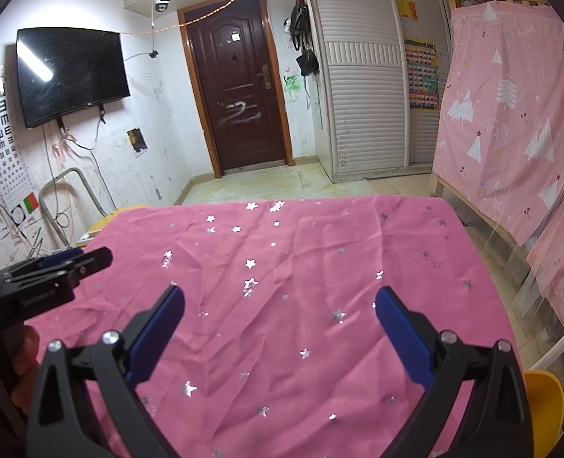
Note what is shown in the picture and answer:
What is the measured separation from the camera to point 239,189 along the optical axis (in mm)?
2235

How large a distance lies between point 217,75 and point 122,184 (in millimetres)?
1528

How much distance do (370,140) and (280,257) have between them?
1.918m

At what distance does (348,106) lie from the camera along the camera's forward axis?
5.370ft

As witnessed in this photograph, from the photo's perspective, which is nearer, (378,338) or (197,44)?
(378,338)

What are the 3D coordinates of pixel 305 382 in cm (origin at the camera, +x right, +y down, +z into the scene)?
(1.6, 10.2, 13.0)

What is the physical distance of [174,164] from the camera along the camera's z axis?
2153 mm

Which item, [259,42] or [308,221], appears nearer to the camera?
[308,221]

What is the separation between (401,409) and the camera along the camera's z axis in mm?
98

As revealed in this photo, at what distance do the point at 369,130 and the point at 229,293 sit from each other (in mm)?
1953

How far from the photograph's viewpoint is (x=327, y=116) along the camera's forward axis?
1693 millimetres

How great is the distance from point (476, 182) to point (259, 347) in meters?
1.462

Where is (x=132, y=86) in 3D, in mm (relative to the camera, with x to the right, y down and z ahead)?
(-1203, -1144, 1317)

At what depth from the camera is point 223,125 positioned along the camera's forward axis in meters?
2.295

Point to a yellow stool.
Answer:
(543, 410)

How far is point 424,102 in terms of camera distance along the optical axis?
1.613m

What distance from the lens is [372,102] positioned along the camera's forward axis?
161.0 cm

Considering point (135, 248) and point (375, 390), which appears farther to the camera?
point (135, 248)
